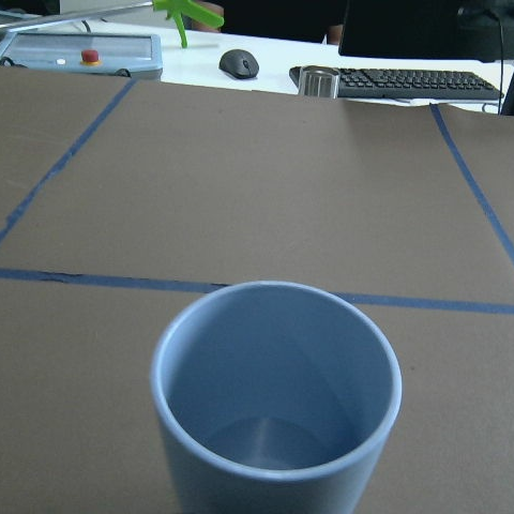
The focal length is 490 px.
- the mouse located at <237, 63> width across: 8.4 cm.
- the black shirt located at <266, 18> to the black monitor located at <421, 29> dist: 81.5 cm.
